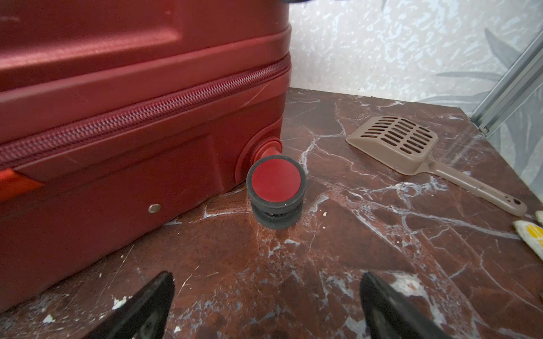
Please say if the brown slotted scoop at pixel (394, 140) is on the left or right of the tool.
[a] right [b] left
a
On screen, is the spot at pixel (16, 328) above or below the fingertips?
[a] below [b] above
a
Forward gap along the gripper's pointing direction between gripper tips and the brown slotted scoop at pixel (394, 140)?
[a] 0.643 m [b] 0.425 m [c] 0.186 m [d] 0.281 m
c
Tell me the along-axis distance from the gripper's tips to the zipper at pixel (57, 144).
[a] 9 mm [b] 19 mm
b
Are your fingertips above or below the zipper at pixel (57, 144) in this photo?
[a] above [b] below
b
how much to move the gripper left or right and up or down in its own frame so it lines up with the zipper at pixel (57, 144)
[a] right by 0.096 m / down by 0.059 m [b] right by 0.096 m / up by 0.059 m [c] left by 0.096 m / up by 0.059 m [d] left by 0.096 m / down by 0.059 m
c
